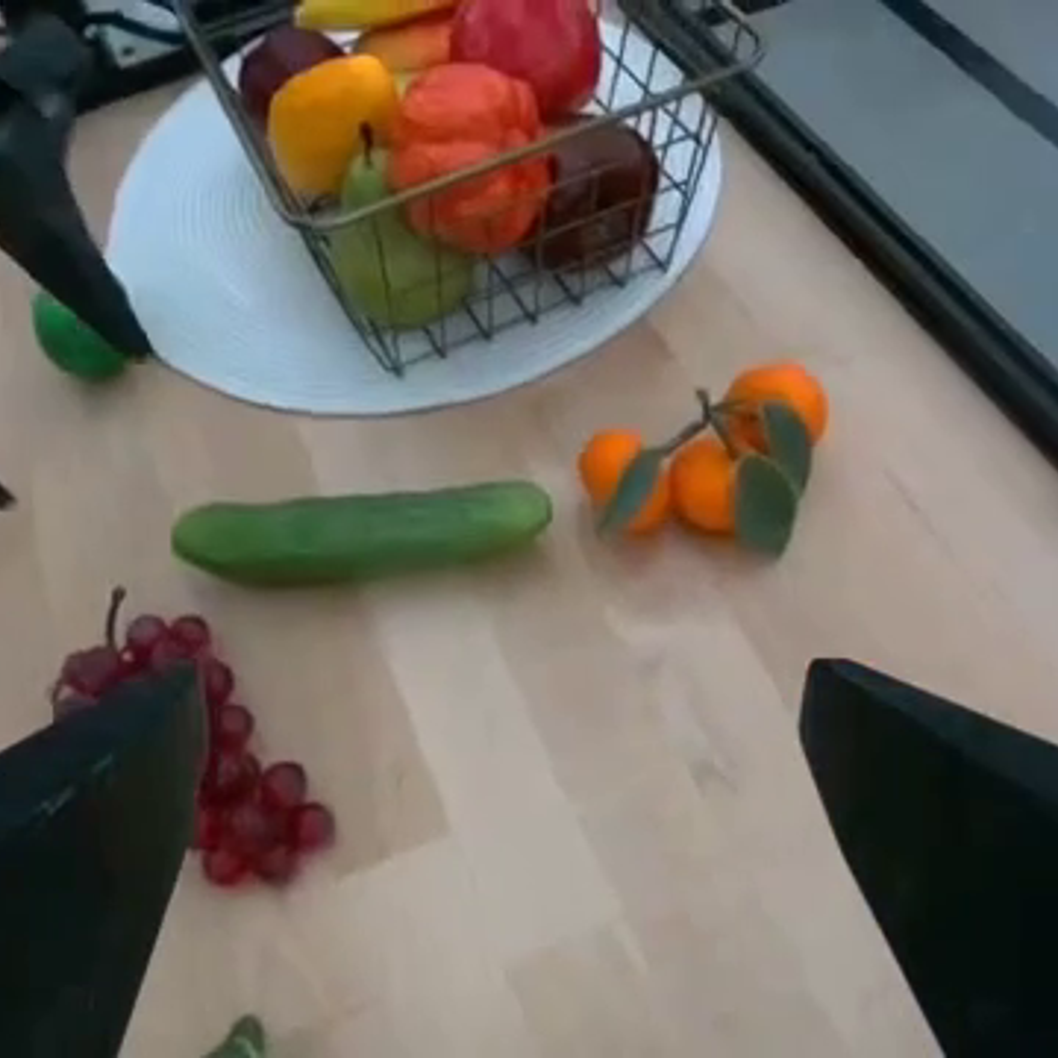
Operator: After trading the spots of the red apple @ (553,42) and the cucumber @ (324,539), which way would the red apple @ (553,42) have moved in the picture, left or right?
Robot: Left.
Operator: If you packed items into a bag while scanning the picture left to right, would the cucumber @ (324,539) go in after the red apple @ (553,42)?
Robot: No.
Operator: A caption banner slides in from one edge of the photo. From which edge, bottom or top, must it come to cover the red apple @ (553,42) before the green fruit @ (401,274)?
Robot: Top.
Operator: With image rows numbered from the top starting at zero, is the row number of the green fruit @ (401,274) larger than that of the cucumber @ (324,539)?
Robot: No.
